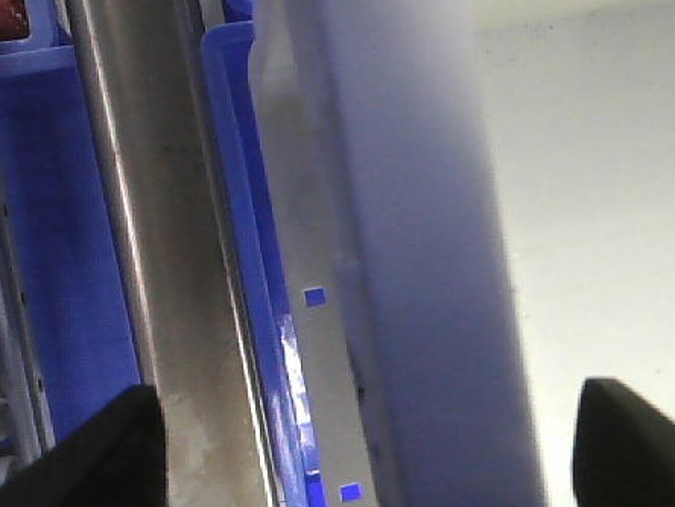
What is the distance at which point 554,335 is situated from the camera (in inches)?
11.49

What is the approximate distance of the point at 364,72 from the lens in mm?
77

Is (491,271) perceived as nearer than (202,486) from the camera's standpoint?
Yes

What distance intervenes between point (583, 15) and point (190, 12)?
0.153m

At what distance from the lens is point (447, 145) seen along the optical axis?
78 mm

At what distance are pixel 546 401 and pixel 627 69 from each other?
0.448 feet

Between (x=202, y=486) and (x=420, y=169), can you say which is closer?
(x=420, y=169)

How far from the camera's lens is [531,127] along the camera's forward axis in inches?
11.52

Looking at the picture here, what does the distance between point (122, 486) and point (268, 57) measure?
107 millimetres

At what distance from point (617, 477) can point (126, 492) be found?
0.066 m

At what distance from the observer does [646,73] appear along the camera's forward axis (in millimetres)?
298

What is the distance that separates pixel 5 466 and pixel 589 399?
0.830 ft

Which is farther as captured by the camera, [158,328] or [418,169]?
[158,328]

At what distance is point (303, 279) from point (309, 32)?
7.72 inches

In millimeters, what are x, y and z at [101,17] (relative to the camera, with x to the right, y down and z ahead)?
(-83, -83, 269)

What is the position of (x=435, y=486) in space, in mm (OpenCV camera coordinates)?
(11, 27, 87)

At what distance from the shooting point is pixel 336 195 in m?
0.077

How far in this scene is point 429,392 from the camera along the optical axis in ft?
0.274

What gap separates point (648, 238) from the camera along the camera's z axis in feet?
0.975

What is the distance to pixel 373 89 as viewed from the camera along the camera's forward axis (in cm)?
7.8

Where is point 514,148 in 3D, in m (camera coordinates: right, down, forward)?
(0.070, -0.041, 0.292)
